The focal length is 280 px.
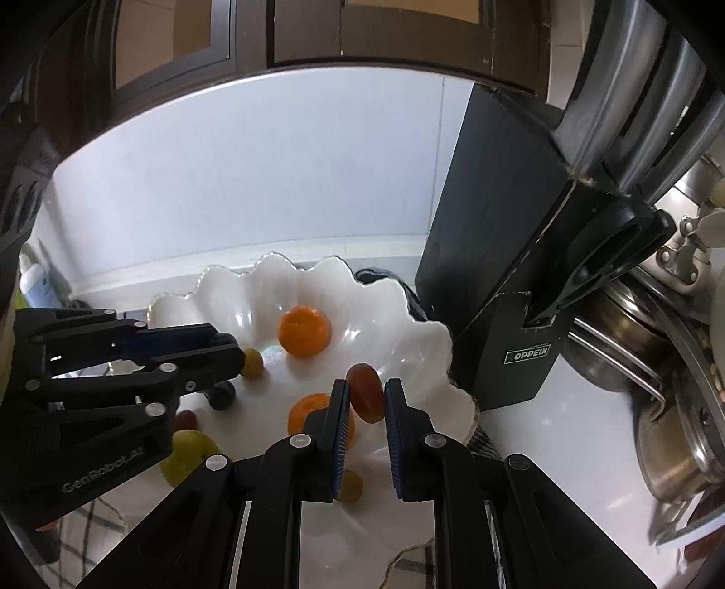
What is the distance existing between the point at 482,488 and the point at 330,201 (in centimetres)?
28.0

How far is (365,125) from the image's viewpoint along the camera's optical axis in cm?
22.3

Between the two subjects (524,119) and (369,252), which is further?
(369,252)

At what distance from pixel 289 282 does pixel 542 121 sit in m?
0.24

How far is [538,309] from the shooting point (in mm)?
146

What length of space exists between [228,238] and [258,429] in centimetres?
21.3

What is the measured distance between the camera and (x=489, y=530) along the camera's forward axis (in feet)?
0.14

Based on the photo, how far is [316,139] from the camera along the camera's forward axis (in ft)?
0.75

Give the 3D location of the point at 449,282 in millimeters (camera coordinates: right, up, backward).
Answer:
(63, 22, -207)

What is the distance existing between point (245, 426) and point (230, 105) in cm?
28.8

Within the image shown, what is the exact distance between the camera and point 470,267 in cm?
16.9

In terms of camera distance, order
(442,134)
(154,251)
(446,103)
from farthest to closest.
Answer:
(154,251), (442,134), (446,103)

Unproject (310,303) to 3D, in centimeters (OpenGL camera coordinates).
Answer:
(-5.3, 0.8, -25.8)

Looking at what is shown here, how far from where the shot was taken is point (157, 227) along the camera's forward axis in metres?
0.26

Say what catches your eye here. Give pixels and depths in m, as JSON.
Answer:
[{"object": "reddish fruit", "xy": [185, 421], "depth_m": 0.180}, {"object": "red grape", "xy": [366, 392], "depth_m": 0.121}, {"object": "black knife block", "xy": [494, 253], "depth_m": 0.138}]

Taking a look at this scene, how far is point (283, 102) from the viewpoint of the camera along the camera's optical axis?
19.6cm

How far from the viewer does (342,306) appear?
24.9 centimetres

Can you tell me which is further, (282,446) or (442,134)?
(442,134)
